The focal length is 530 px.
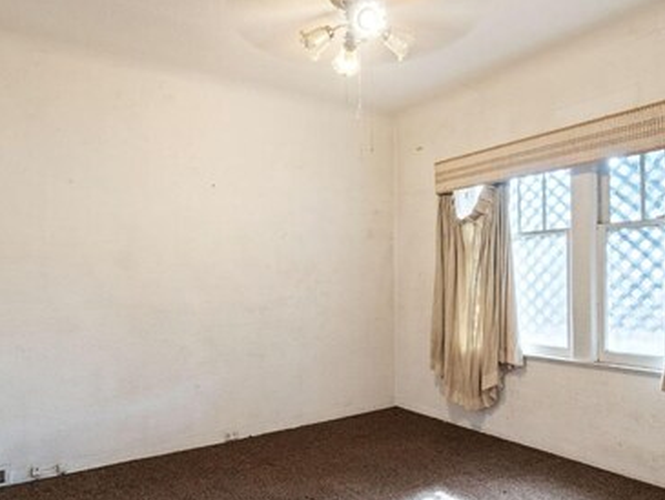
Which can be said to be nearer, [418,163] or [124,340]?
[124,340]

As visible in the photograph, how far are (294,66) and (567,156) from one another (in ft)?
6.13

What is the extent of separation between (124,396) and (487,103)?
326 centimetres

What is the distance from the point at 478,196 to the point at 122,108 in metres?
2.56

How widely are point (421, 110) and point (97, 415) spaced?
11.2 feet

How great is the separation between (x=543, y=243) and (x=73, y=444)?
3.33 m

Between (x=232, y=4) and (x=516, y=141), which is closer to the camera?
(x=232, y=4)

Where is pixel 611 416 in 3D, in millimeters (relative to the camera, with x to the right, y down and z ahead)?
(1673, 1010, 3182)

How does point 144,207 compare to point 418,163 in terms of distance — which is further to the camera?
point 418,163

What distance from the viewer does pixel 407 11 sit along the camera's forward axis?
2916 mm

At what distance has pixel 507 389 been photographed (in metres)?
3.80

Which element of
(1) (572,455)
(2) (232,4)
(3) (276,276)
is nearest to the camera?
(2) (232,4)

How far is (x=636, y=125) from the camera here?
120 inches

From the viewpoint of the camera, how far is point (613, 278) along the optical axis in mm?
3291

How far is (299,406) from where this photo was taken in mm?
4176

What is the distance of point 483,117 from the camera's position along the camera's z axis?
4004 millimetres

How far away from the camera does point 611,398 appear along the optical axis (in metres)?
3.19

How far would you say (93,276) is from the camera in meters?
3.30

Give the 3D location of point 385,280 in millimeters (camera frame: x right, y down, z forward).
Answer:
(468, 282, 4774)

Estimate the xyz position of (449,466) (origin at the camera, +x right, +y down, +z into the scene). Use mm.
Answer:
(736, 1375, 3302)

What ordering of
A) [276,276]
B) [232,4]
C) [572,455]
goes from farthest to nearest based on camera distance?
[276,276] → [572,455] → [232,4]

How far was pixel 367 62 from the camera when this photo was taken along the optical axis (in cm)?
365

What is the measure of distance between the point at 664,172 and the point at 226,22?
2.59 meters
